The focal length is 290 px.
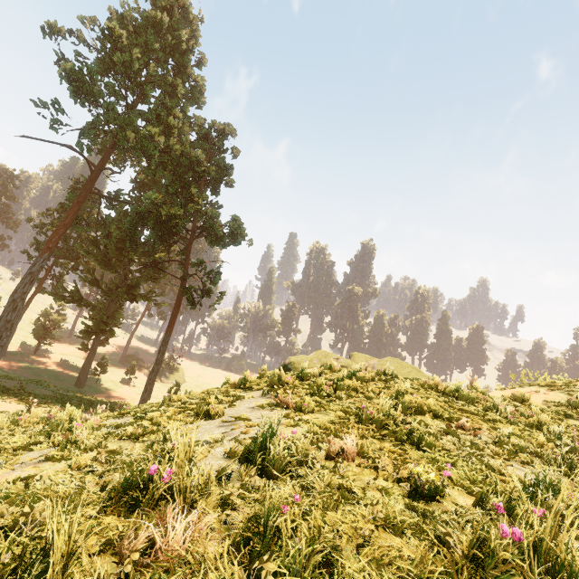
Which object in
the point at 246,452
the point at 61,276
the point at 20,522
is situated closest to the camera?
the point at 20,522

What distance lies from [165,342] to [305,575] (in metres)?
28.5

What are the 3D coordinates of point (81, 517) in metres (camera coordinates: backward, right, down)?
(-1.65, -1.19, 1.31)

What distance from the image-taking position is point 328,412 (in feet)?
16.4

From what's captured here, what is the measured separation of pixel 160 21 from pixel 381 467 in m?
36.8

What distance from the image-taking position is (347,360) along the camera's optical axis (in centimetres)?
1503

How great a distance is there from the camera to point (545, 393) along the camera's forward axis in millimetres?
10789

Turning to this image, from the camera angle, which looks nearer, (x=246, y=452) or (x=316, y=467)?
(x=316, y=467)

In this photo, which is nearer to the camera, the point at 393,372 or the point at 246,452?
the point at 246,452

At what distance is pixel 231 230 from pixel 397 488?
25884mm

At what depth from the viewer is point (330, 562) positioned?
145cm

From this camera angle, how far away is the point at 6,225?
59938 mm

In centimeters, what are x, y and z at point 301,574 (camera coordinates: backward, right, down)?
(-123, 5, 122)

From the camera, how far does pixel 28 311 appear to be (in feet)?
214

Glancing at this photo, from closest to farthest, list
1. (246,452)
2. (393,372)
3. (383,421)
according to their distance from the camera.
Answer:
(246,452)
(383,421)
(393,372)

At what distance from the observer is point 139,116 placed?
2803 centimetres

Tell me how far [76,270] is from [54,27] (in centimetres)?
2428

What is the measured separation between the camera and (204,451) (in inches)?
127

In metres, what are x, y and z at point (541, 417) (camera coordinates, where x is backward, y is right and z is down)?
(-6.96, 6.06, 3.08)

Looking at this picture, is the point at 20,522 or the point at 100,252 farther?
the point at 100,252

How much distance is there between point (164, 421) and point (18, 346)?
60280mm

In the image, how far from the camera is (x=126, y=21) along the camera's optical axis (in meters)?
25.8

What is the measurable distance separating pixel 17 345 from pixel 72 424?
59841mm
